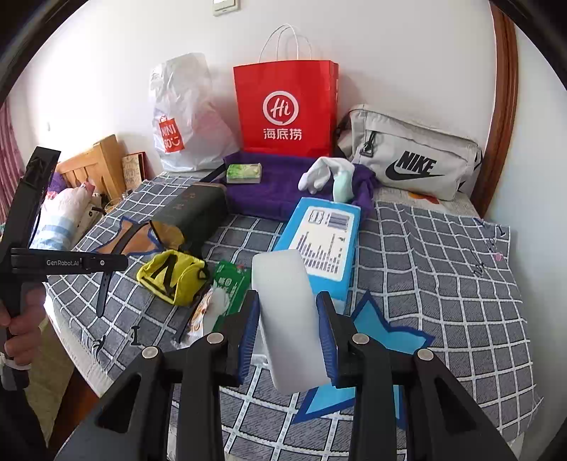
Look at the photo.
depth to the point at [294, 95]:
40 centimeters.
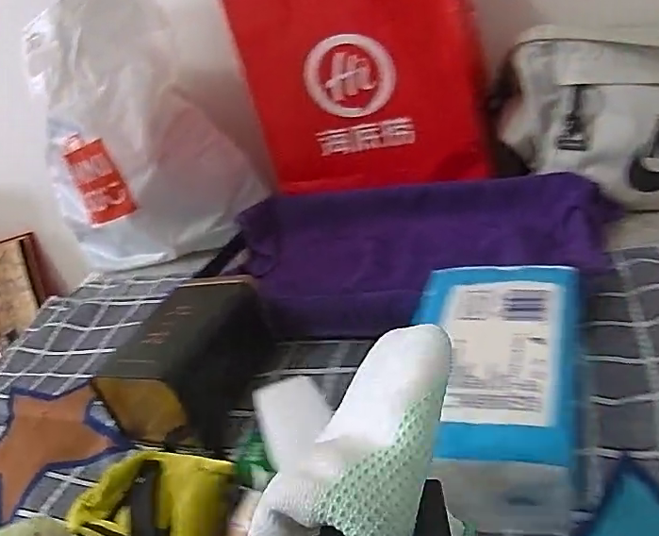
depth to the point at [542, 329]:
29 centimeters.
